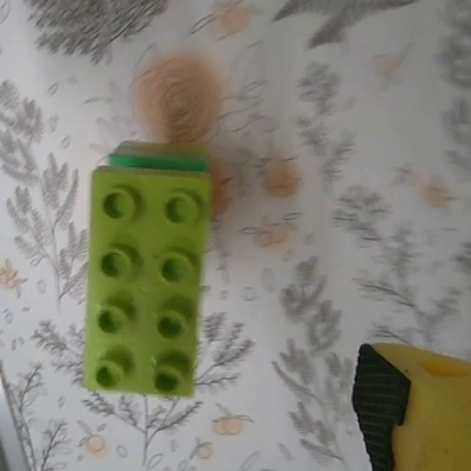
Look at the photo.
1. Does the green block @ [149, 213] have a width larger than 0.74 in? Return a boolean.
True
